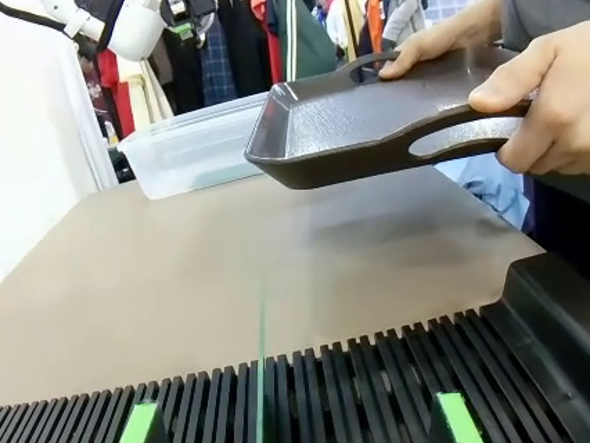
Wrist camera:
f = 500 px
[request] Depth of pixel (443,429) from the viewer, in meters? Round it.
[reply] 0.13
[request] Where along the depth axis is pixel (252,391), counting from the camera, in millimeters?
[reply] 254
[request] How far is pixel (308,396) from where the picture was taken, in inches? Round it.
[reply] 10
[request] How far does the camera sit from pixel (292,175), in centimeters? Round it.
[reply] 37
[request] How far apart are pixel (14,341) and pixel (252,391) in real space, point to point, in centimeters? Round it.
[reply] 29
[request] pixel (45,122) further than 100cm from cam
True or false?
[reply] true
